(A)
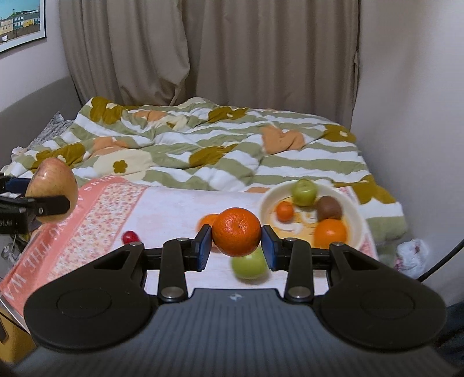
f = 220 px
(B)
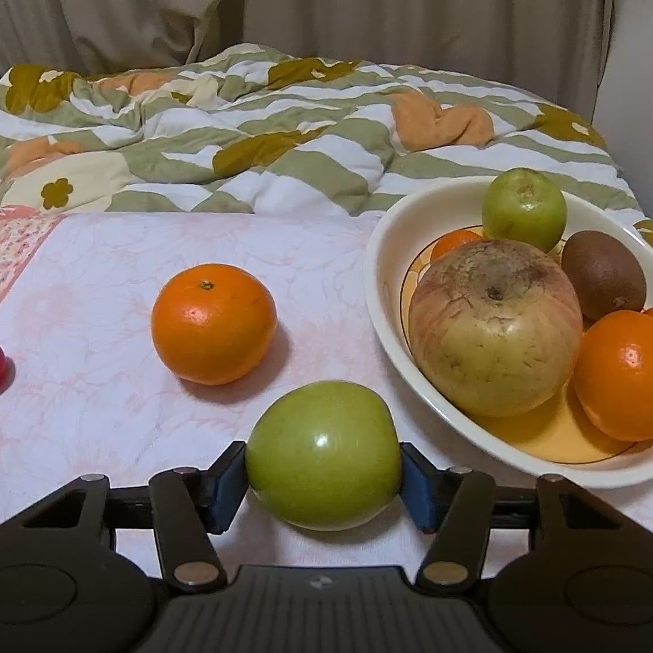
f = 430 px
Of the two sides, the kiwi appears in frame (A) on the right.
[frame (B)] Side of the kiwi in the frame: right.
